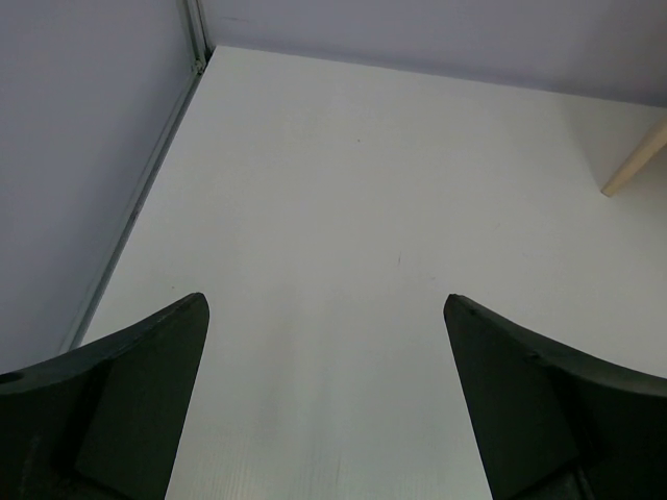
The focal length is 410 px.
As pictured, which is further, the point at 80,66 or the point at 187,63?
the point at 187,63

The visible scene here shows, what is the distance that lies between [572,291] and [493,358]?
0.463m

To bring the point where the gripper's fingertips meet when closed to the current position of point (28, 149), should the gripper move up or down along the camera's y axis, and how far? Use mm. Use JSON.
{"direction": "up", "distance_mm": 116}

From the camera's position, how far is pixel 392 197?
554mm

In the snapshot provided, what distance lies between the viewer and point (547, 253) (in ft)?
1.722

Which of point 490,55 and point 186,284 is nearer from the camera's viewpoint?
point 186,284

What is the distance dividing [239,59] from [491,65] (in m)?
0.430

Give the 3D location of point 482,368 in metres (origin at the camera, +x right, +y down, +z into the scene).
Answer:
(0.042, 0.033, 0.117)

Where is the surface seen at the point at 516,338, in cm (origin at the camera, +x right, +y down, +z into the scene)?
(4.5, 2.1, 10.1)

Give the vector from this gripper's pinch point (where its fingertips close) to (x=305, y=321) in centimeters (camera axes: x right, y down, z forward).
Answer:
(-3.1, 5.6, 30.4)

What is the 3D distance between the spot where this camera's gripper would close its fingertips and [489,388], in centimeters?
6.1

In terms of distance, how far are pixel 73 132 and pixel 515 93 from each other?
0.664 m

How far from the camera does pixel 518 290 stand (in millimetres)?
493

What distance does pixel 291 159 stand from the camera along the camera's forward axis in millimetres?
576

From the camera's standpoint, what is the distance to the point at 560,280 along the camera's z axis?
0.504 meters

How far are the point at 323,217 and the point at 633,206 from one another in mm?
447

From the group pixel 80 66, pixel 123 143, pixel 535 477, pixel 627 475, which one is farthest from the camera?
pixel 123 143

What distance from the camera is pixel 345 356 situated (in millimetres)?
435

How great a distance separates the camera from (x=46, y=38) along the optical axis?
37.5 centimetres

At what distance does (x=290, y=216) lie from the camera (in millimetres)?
526

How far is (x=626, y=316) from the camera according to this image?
1.592 ft

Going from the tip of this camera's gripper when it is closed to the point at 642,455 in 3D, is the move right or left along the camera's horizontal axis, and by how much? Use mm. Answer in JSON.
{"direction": "right", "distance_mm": 47}

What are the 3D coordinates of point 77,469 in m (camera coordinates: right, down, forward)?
(-0.047, 0.039, 0.073)

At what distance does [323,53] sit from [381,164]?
0.265 metres

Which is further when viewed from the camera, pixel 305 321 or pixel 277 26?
pixel 277 26

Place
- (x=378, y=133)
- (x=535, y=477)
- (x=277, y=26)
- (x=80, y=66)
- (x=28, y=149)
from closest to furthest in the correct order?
(x=535, y=477)
(x=28, y=149)
(x=80, y=66)
(x=378, y=133)
(x=277, y=26)

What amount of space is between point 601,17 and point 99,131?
723 mm
